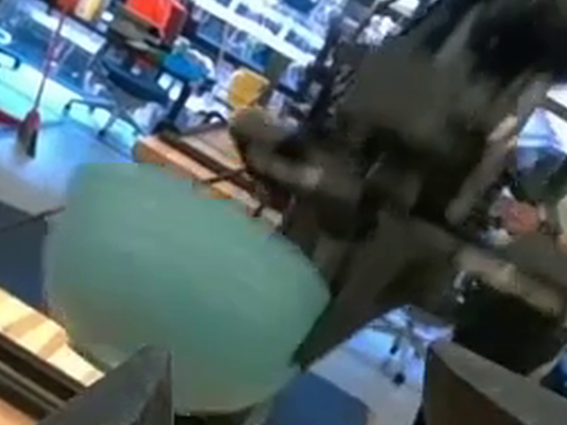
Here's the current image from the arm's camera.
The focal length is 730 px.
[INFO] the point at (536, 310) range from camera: 0.33m
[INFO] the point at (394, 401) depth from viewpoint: 3.74m
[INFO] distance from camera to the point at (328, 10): 4.80m
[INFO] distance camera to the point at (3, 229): 3.02m
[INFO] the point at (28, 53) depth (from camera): 4.65m
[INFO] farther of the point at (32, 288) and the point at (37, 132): the point at (37, 132)
